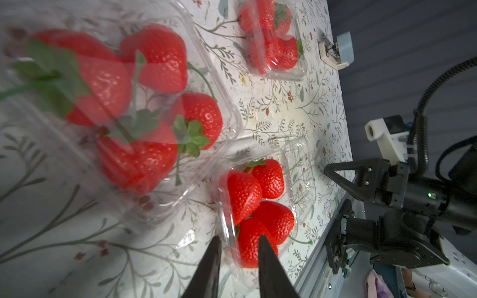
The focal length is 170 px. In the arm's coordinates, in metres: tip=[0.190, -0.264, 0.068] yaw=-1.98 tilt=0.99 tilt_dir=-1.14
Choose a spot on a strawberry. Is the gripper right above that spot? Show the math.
Strawberry: pixel (272, 213)
Spot straight below the gripper: (188, 227)
Gap right in the picture: about 0.070 m
Gap up in the picture: about 0.005 m
Picture right, in the arm's axes = (cos(yaw), sin(yaw)) = (cos(-1.98), sin(-1.98)) = (-0.398, -0.917)
Picture up, in the arm's axes = (-sin(yaw), cos(yaw)) = (0.917, -0.398)
Move = gap right * picture right + gap up * picture up = 0.070 * (-0.398, -0.917) + 0.005 * (0.917, -0.398) = (-0.023, -0.066) m
New position = tip + move = (0.190, -0.264) + (-0.023, -0.066) = (0.167, -0.330) m
Length of the move = sqrt((-0.023)^2 + (-0.066)^2) = 0.070 m
Lined up (within 0.02 m)? 0.070 >= 0.02, so no
